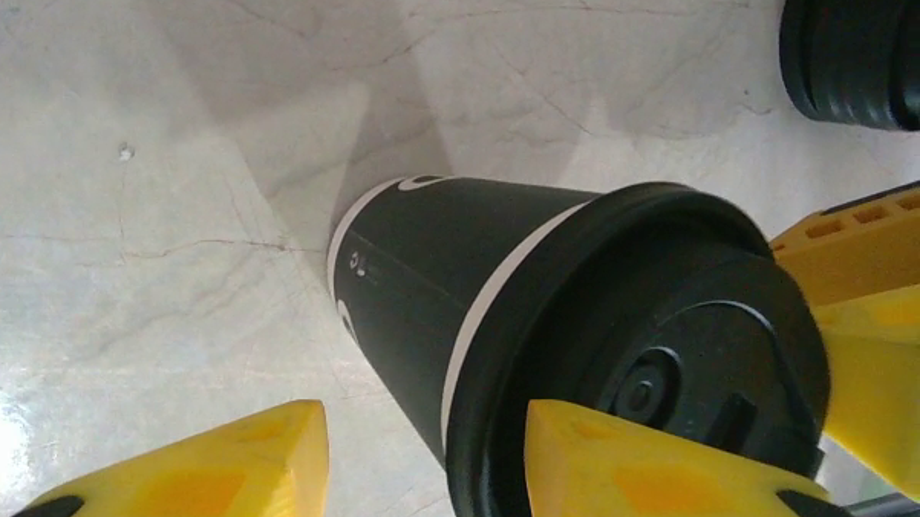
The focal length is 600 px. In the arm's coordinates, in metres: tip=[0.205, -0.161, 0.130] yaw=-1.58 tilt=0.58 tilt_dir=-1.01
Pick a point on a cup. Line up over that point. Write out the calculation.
Cup: at (446, 295)
Going straight down, the gripper lands at: (249, 269)
Error right in the picture ~ 0.021 m
Error up in the picture ~ 0.011 m, after correcting for the viewing angle (in raw pixels, the point is below the landing spot)
Picture right, in the arm's axes = (cos(yaw), sin(yaw)) = (cos(-1.58), sin(-1.58)) = (-0.009, -1.000)
Picture up, in the arm's axes = (-sin(yaw), cos(yaw)) = (1.000, -0.009)
Move = error right * picture right + error up * picture up = 0.021 * (-0.009, -1.000) + 0.011 * (1.000, -0.009) = (0.011, -0.021) m
Target = tip + move = (0.205, -0.161) + (0.011, -0.021) = (0.216, -0.182) m
Length of the move = sqrt(0.011**2 + (-0.021)**2) = 0.024 m
Lined up already (within 0.02 m)? 0.024 >= 0.02, so no
